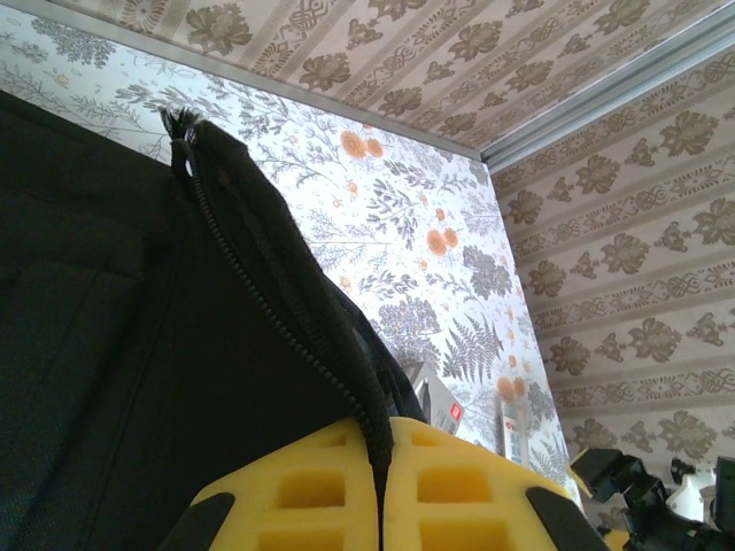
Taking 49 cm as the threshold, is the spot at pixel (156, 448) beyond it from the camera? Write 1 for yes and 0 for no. 0
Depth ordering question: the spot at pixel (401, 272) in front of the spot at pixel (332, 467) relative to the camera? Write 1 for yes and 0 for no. 0
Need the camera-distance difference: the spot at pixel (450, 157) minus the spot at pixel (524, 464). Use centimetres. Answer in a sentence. Along the optical axis, the spot at pixel (450, 157) lies beyond the spot at pixel (524, 464) by 12.9 cm.
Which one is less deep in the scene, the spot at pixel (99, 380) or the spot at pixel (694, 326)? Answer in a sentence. Between the spot at pixel (694, 326) and the spot at pixel (99, 380), the nearer to the camera turns out to be the spot at pixel (99, 380).
